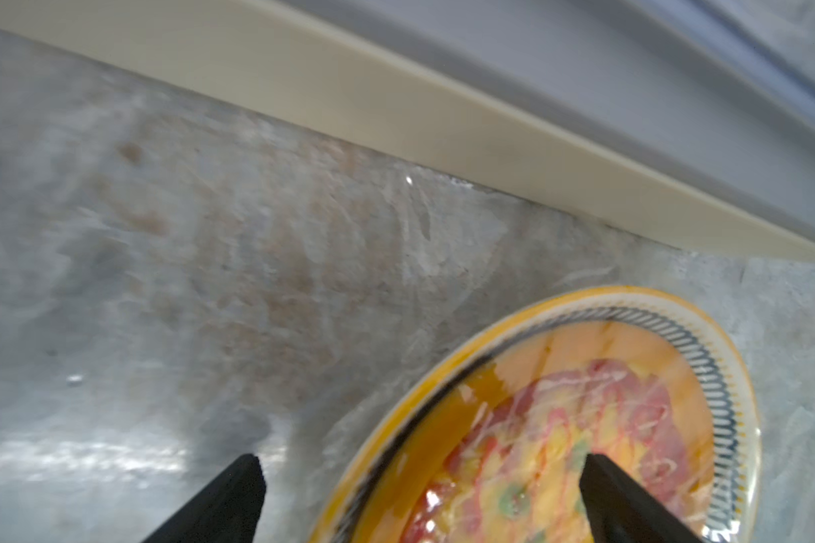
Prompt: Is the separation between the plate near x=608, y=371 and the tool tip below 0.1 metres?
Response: yes

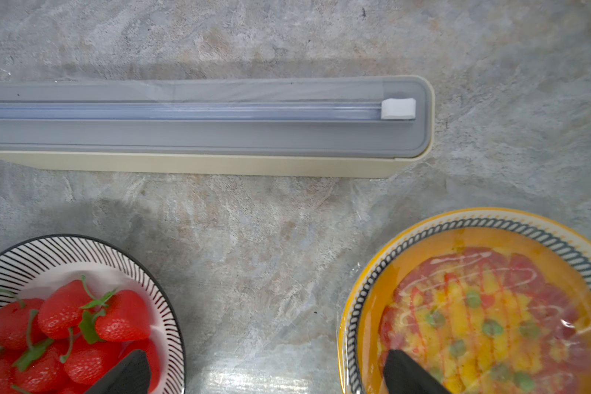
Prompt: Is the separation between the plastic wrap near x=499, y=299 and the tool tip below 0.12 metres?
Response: no

